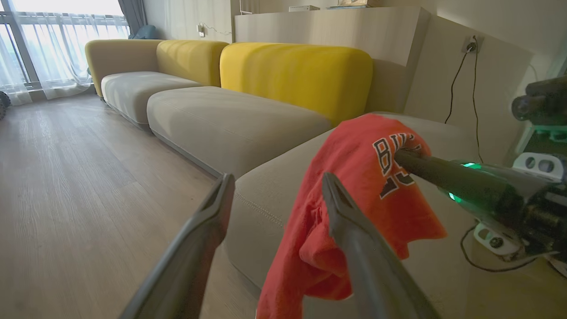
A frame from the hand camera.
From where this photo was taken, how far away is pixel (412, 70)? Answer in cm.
129.9 cm.
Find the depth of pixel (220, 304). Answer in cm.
63.0 cm.
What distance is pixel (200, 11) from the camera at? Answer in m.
2.148 m.
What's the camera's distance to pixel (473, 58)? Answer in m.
1.153 m.
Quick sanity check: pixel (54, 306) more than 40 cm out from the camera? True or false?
True.
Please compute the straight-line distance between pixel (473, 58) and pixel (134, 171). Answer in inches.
77.2 in.
